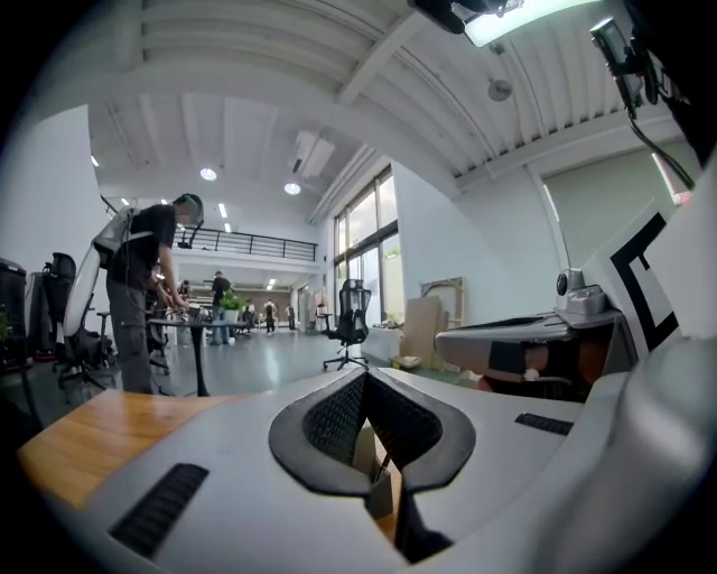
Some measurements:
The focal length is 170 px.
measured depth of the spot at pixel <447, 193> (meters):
2.06
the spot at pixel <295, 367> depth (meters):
2.18
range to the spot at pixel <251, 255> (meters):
5.08
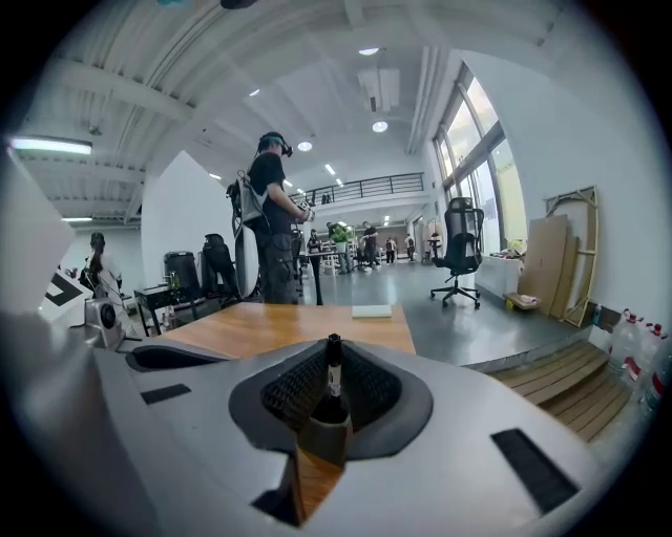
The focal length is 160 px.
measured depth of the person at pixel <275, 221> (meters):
1.01
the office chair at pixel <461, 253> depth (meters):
1.47
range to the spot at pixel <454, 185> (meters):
3.60
